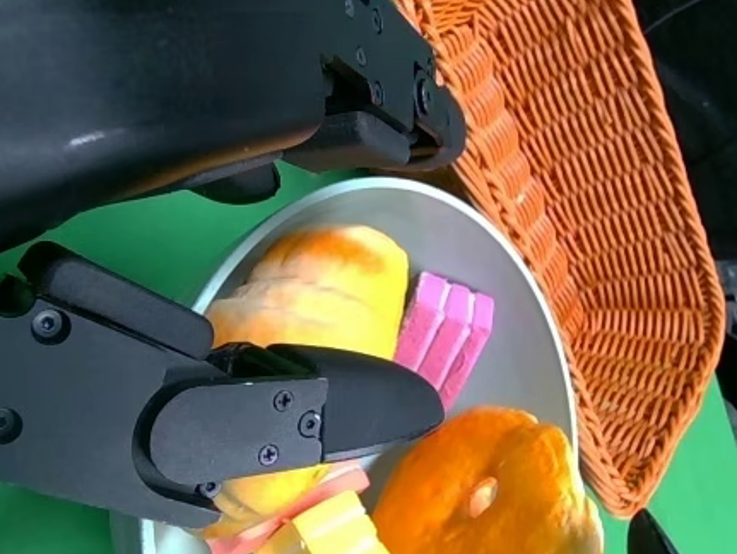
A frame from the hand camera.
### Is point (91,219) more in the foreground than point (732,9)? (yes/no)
Yes

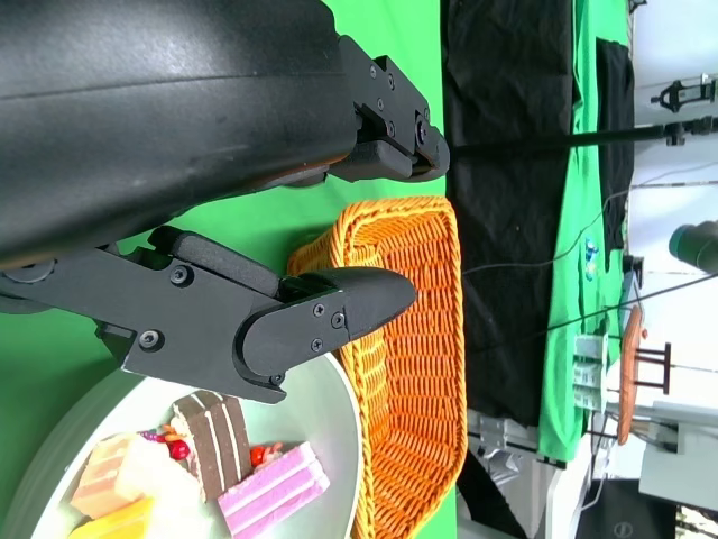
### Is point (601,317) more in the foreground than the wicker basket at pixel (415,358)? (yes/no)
No

